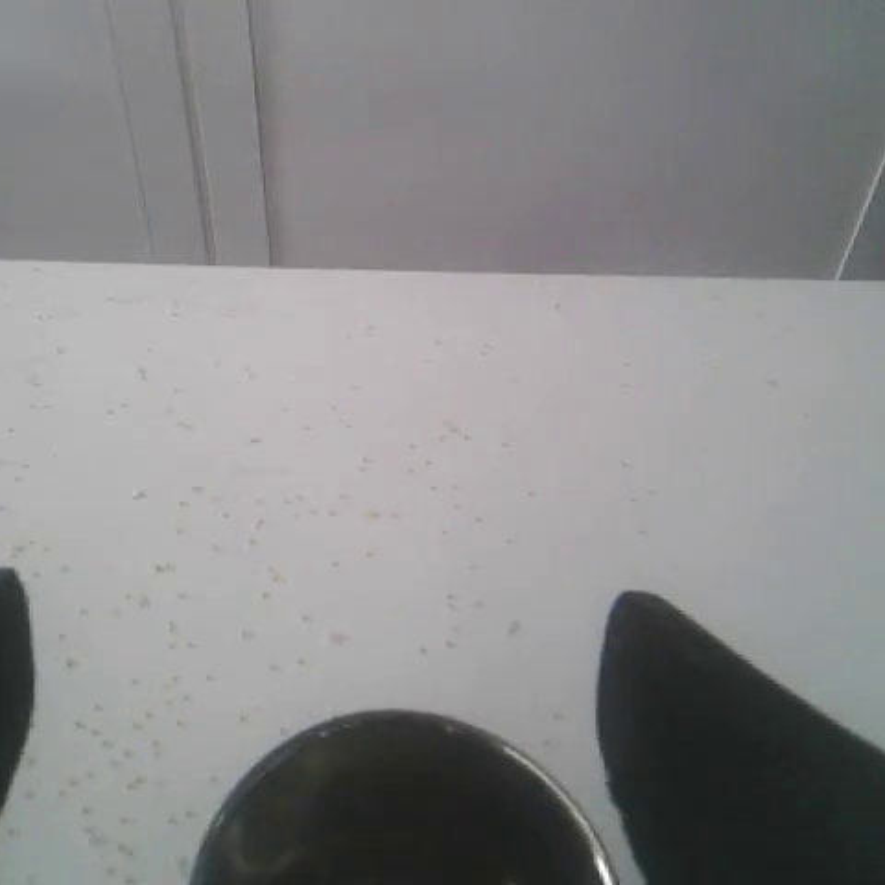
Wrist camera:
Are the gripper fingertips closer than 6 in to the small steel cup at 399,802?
Yes.
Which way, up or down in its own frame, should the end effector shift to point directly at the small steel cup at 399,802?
Down.
